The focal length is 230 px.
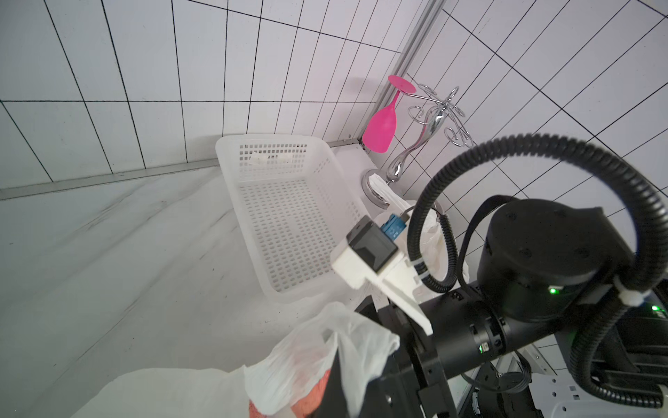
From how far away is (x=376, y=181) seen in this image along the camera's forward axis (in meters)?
0.504

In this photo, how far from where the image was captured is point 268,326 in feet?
1.362

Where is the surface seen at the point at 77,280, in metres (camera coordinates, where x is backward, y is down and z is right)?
(-0.341, 0.095, -0.391)

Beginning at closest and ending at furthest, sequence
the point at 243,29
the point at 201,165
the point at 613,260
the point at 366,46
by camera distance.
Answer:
the point at 613,260 < the point at 243,29 < the point at 201,165 < the point at 366,46

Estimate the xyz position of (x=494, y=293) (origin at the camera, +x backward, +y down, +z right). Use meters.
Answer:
(-0.170, 0.057, 0.108)

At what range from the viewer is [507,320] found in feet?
0.571

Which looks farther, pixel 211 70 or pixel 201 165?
pixel 201 165

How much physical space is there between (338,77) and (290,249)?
0.441m

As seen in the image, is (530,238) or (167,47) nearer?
(530,238)

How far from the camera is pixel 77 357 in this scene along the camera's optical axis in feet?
0.989

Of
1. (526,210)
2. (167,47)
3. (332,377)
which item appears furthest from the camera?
(167,47)

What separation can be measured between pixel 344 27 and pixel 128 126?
0.475 meters

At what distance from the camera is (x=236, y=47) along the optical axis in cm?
43.5

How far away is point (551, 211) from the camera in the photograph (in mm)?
155

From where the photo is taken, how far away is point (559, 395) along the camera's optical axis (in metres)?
0.365

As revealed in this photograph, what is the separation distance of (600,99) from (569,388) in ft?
1.634

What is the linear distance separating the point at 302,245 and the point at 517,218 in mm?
434

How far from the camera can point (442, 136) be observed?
0.704 meters

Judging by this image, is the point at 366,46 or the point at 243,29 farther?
the point at 366,46

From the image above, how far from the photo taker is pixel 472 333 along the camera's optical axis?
6.97 inches

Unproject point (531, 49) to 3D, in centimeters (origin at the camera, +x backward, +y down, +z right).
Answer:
(-51.6, -33.2, 40.9)

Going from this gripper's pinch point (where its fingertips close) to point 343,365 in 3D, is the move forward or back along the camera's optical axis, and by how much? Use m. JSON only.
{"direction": "back", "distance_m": 0.021}

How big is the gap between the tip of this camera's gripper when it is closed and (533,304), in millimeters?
131

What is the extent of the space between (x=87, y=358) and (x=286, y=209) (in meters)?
0.371

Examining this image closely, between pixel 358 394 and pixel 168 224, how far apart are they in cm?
49.9

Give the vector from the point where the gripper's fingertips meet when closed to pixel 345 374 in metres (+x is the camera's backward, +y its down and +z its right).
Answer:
(0.024, -0.004, 0.000)

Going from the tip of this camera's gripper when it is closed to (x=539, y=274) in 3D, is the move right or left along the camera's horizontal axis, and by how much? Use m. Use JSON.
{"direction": "right", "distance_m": 0.110}
